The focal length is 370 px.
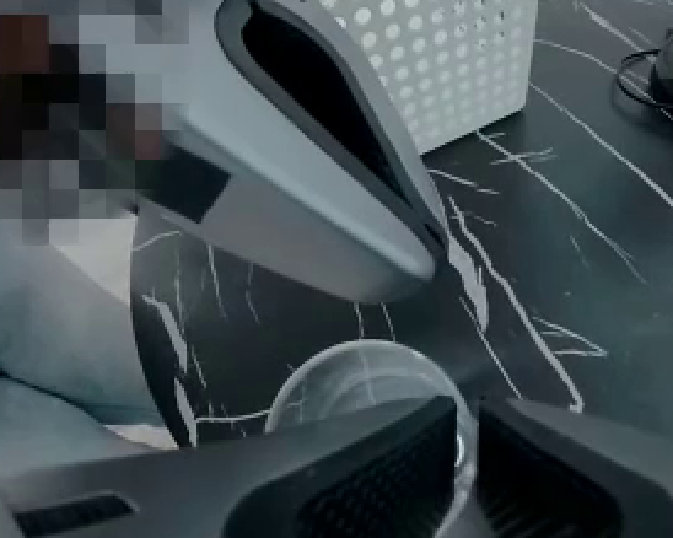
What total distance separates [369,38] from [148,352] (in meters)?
0.287

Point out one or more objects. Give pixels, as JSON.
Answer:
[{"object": "clear cup", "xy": [340, 386]}]

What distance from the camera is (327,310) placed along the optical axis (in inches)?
10.57

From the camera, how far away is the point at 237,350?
28.3 centimetres

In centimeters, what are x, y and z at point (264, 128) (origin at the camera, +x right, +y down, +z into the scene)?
(-1.5, -2.6, 7.1)

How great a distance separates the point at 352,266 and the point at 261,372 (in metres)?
0.201

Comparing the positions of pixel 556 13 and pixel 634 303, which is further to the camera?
pixel 556 13

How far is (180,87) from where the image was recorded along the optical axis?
62 mm

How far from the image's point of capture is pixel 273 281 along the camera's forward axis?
0.976ft

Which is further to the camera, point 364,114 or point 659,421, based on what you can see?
point 659,421

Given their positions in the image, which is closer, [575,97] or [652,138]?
[652,138]

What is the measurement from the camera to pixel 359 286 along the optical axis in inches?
3.74

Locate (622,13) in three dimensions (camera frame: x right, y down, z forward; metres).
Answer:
(0.333, -0.324, 0.300)

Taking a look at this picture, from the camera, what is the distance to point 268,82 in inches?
2.99

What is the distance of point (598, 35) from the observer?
298 mm

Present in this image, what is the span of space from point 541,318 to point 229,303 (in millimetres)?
229

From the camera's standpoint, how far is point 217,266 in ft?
1.072

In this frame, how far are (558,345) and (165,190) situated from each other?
0.214 meters
